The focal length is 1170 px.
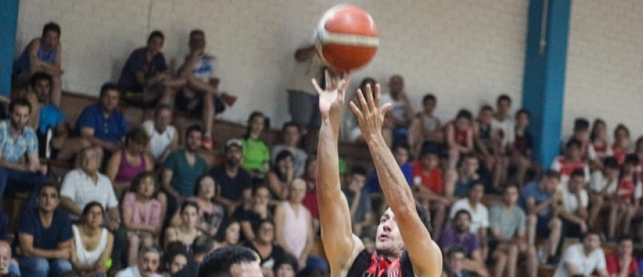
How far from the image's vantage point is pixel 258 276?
12.9ft

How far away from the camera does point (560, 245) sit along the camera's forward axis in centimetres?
1274

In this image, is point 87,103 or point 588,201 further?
point 588,201

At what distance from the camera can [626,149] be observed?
14.5 metres

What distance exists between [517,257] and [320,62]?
2.93 metres

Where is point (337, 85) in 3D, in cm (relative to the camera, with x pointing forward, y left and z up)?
(528, -7, 24)

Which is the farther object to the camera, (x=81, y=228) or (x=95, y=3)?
(x=95, y=3)

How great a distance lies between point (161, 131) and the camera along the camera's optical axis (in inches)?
432

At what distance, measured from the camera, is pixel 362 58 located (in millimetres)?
5322

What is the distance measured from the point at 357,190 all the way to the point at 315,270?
141 cm

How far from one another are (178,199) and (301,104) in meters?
2.44

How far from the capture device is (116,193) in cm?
1025

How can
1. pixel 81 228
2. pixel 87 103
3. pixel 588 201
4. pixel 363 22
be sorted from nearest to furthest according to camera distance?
1. pixel 363 22
2. pixel 81 228
3. pixel 87 103
4. pixel 588 201

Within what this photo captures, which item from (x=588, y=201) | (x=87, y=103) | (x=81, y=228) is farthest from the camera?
(x=588, y=201)

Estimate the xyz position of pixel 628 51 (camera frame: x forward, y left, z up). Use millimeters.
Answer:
(15376, -4051, 1148)

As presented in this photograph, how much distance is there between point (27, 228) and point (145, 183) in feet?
3.80

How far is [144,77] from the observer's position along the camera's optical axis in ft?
37.4

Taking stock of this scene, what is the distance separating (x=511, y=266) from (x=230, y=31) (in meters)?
3.91

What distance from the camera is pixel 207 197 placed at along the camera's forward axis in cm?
1036

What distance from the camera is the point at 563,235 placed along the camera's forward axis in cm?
1288

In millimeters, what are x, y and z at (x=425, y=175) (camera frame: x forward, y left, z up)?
(12293, -1093, -387)

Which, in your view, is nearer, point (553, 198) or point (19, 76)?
point (19, 76)

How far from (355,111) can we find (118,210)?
5.22m
